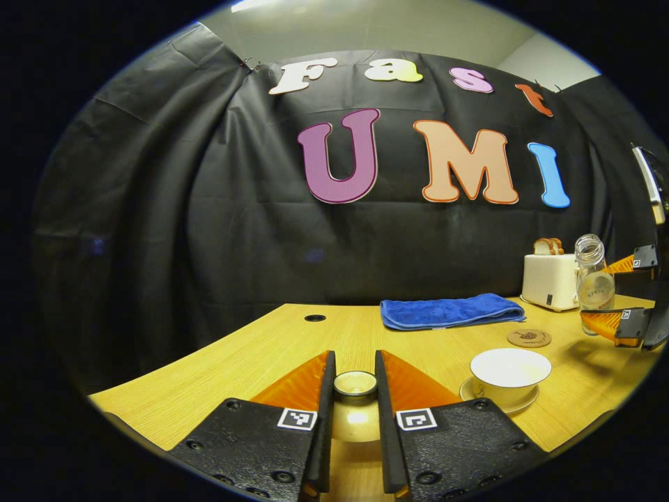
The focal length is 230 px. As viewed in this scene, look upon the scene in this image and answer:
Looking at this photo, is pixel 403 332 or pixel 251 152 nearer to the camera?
pixel 403 332

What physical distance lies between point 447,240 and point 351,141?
0.421 m

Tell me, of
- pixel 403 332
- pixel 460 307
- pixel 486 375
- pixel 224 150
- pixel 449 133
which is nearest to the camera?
pixel 486 375

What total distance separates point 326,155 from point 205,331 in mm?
704

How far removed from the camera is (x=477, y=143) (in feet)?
1.649

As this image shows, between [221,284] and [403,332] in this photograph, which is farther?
[221,284]

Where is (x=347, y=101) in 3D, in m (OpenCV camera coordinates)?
(0.027, -0.579, 0.601)

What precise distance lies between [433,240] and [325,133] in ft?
1.631

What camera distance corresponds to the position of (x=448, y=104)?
0.519 meters

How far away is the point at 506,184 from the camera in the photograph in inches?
19.47

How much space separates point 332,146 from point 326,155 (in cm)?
3.8

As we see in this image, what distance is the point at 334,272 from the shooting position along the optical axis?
666 mm

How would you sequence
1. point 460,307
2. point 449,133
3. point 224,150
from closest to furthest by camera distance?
1. point 460,307
2. point 449,133
3. point 224,150

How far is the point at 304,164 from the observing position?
0.650m

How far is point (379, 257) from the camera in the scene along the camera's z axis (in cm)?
62.5

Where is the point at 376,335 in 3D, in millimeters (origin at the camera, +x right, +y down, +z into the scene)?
(80, 190, 406)

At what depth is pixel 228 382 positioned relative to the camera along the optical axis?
0.697 ft

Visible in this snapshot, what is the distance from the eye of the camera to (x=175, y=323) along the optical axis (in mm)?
482

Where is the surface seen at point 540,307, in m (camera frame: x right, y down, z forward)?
(0.554, 0.174, 0.394)

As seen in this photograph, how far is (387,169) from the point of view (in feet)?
1.930

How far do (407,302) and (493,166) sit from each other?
0.529 meters

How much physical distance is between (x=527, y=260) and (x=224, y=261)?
90.1 centimetres

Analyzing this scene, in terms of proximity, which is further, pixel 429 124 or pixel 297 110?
pixel 297 110
